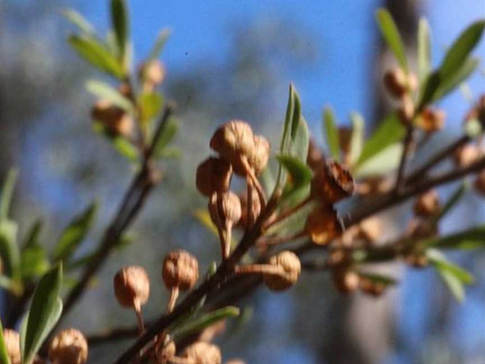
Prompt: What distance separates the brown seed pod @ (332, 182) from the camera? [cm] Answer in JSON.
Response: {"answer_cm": 19.5}

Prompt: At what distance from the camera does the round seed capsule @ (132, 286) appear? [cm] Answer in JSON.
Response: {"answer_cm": 21.1}

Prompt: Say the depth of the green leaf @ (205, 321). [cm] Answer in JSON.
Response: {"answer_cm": 20.4}

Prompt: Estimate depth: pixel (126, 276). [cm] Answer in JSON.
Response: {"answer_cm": 21.1}

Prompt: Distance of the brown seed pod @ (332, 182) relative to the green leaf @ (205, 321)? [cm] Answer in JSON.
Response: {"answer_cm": 2.8}

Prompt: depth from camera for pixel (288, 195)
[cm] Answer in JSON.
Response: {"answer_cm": 20.8}

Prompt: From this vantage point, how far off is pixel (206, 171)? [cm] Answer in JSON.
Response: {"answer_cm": 20.3}

